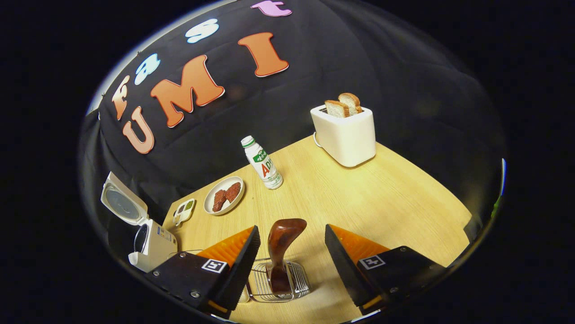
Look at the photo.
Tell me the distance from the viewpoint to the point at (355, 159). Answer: 36.3 cm
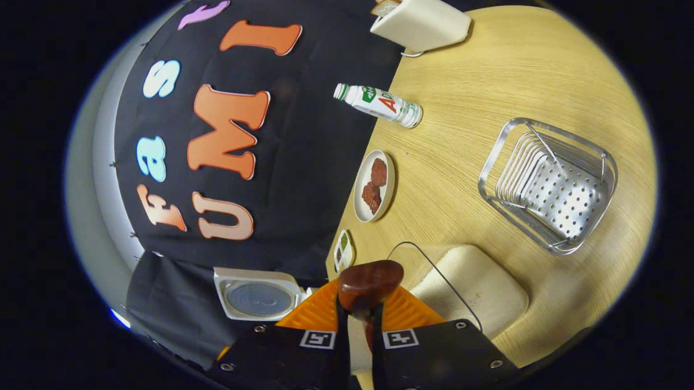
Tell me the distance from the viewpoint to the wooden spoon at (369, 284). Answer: 8.8 cm
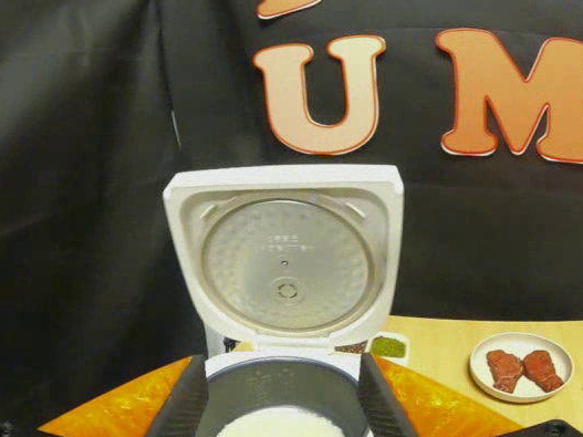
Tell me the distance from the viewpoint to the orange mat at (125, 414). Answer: 8.9 cm
